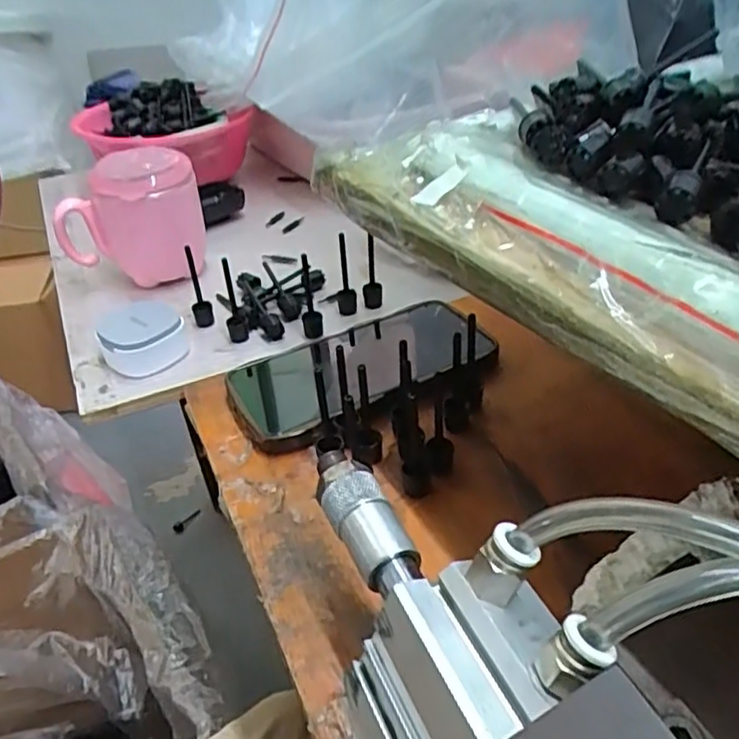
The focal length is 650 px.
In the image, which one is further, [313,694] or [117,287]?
[117,287]

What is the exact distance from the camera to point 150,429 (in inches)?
49.28

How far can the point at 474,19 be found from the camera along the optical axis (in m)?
0.70

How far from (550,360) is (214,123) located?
17.16 inches

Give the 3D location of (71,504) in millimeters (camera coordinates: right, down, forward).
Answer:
(-343, 155, 743)

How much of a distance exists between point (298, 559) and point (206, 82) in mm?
535

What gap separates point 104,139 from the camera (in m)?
0.61

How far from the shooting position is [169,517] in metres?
1.25

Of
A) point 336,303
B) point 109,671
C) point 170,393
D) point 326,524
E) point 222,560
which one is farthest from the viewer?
point 222,560

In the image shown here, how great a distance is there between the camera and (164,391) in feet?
1.39

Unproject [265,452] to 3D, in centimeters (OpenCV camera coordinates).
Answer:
(-5.9, 4.7, 36.7)

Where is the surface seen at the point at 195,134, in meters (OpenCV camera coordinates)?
(-0.170, -0.229, 0.630)

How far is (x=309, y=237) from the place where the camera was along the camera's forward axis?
0.63 metres

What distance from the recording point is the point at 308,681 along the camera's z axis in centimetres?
26.3

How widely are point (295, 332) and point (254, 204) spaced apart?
0.23 metres

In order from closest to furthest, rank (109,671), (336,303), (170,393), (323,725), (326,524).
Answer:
(323,725)
(326,524)
(170,393)
(336,303)
(109,671)

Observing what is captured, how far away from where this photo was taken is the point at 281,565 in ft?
1.01

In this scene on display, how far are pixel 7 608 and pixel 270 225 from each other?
0.48m

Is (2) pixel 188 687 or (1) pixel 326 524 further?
(2) pixel 188 687

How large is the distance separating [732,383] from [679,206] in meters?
0.09

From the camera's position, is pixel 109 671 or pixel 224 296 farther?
pixel 109 671

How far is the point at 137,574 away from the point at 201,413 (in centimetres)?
29.2

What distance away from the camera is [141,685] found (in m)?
0.72
